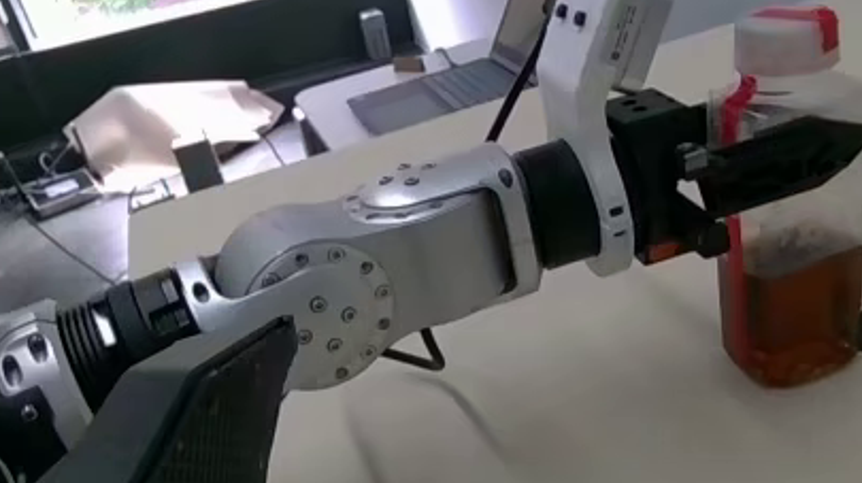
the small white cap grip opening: 3.8 cm.
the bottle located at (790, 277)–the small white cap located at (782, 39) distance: 9.9 cm.
